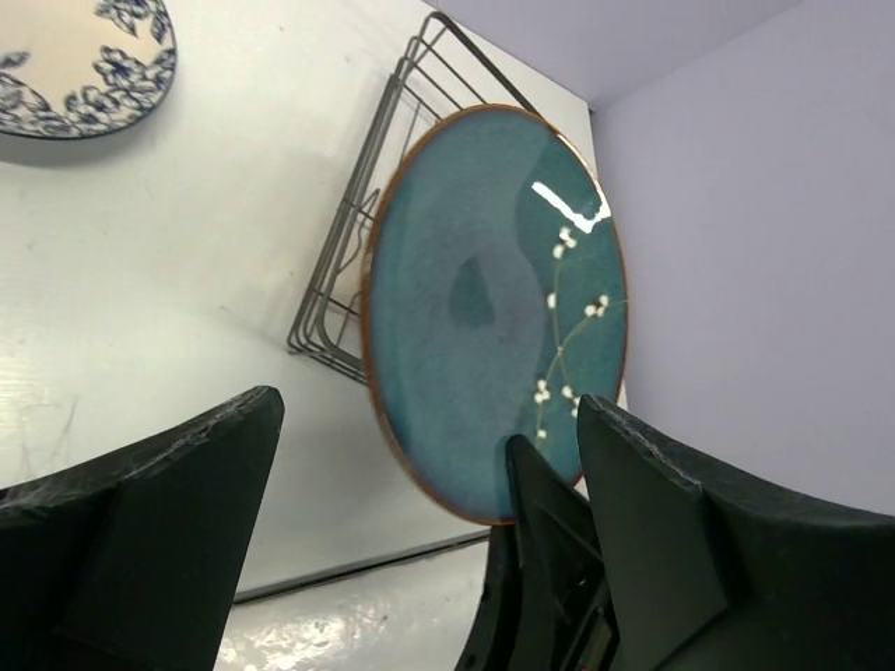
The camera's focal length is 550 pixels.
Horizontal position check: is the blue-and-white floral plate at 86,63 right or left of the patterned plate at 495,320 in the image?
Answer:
left
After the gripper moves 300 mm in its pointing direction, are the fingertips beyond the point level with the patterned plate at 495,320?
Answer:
Yes
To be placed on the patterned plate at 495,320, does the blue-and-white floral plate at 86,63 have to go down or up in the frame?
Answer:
down
